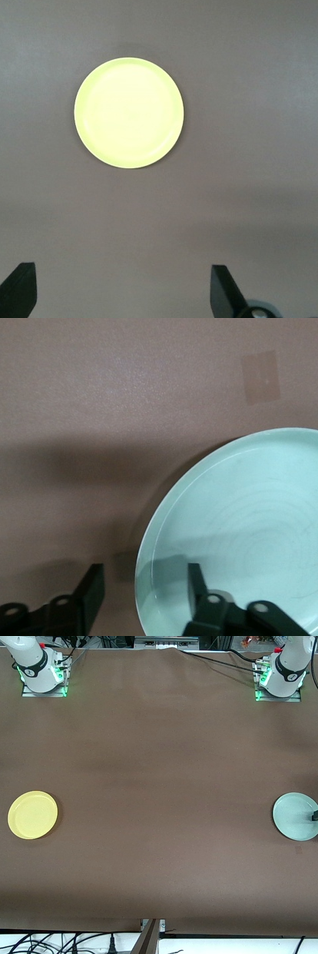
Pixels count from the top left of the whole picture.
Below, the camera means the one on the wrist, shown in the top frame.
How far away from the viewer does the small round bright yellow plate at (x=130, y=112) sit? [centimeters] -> 51.5 cm
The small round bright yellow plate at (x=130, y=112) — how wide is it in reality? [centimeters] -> 18.8 cm
